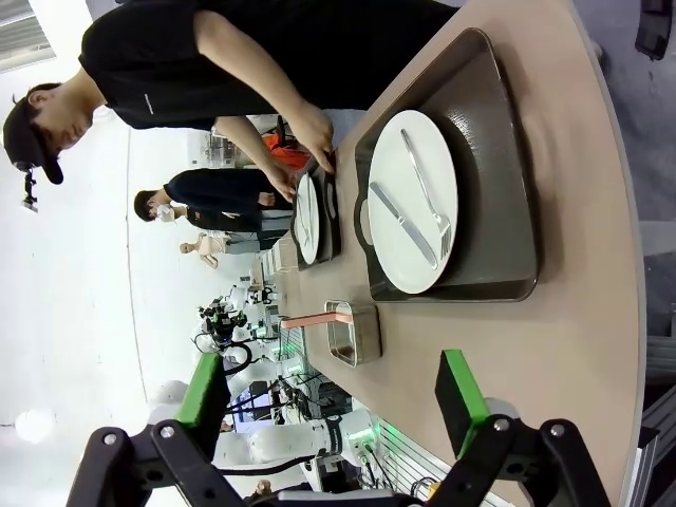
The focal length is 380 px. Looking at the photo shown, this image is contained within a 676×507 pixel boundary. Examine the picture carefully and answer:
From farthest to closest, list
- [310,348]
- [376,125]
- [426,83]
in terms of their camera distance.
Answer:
[310,348], [376,125], [426,83]

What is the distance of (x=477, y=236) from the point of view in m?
0.42

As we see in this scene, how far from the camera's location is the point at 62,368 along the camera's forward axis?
137.40 inches

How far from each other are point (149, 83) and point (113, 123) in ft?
14.07

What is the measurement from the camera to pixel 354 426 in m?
1.13

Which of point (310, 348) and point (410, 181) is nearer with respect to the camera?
point (410, 181)

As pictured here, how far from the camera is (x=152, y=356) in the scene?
3976mm

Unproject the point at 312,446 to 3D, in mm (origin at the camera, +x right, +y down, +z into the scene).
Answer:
(-84, 576, 1084)

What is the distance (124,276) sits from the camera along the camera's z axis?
12.848 ft

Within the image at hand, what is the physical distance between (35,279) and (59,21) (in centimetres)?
286.6

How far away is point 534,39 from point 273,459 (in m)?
1.17

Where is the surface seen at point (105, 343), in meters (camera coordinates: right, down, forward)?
(-2.693, 0.964, 3.747)

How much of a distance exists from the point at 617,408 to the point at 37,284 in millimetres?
4933

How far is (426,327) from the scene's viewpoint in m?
0.55

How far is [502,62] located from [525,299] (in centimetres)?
24.8

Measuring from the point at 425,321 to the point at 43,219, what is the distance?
15.502ft

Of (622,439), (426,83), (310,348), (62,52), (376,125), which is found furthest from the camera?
(62,52)

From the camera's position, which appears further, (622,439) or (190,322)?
(190,322)

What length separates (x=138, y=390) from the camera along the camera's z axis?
3.85 m

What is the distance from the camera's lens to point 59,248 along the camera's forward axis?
3.60m

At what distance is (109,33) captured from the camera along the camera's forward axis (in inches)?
21.04

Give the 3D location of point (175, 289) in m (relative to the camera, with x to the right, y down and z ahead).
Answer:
(-1.913, 0.351, 4.185)

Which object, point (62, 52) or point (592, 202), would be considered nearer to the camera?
point (592, 202)
